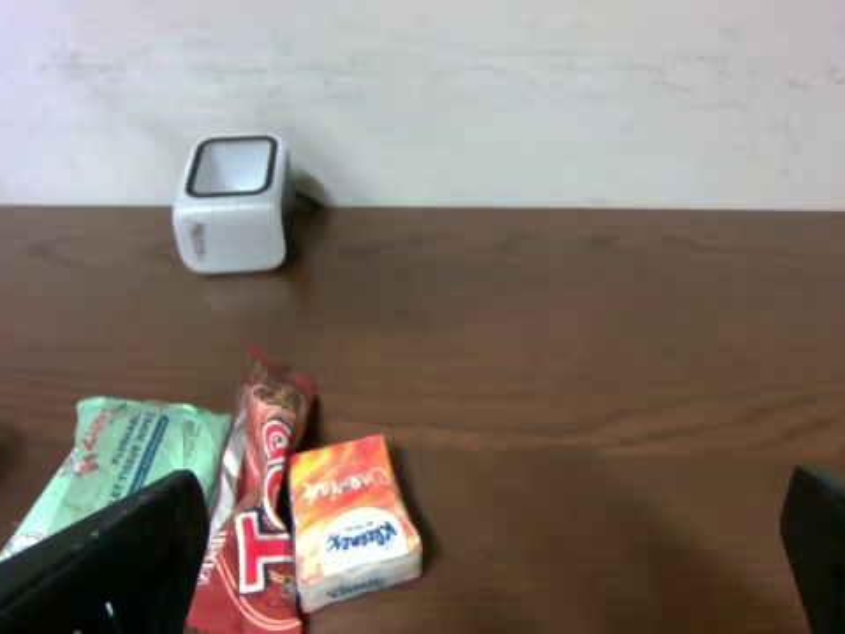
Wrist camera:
I need the width of the orange snack packet near (358, 545). In meters, please. Format: JSON
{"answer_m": 0.046}

What would a ruler say the orange snack packet near (358, 545) is, lengthwise (meters)? Format: JSON
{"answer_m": 0.068}

How far does the orange snack packet near (358, 545) lie from the point of view of this shot (meters)? Format: JSON
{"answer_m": 0.238}

